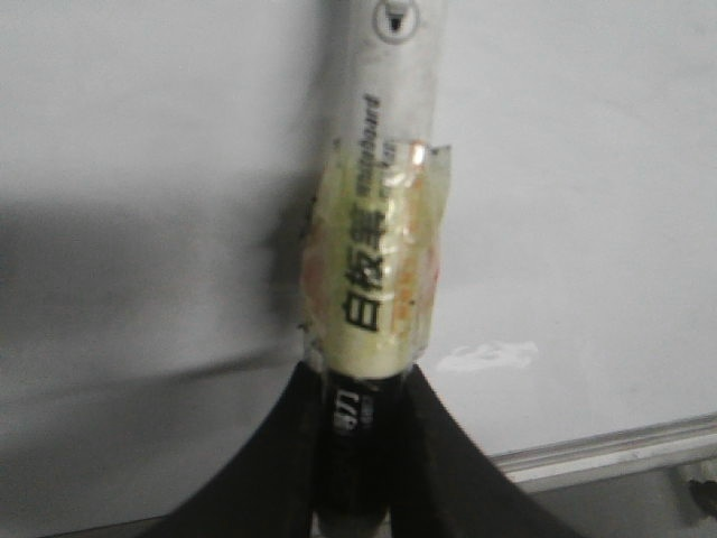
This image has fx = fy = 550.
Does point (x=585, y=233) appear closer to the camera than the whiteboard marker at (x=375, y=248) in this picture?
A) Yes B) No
B)
